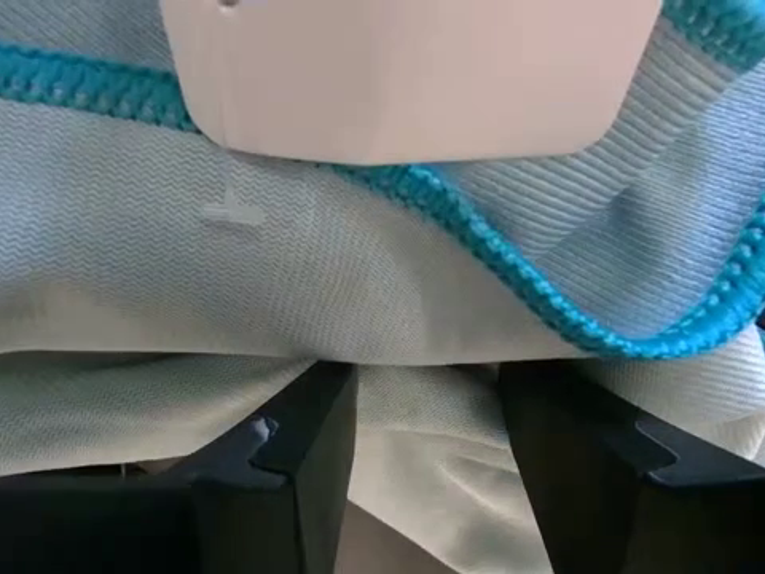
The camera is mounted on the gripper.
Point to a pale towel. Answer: column 427, row 401
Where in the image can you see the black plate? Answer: I can't spot any black plate.
